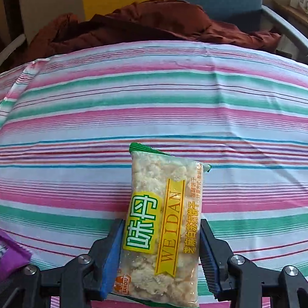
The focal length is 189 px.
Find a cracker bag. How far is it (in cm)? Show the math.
Location: (164, 229)
Endpoints: (125, 221), (198, 230)
Size in the image = √((198 − 125)² + (230 − 221)²) = 74 px
Physical size ≈ 4.3 cm
Depth = focal length × physical size / size in the image = 189 × 4.3 / 74 = 11.0 cm
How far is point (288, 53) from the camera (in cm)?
78.5
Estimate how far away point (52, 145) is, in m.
0.17
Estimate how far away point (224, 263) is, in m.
0.08
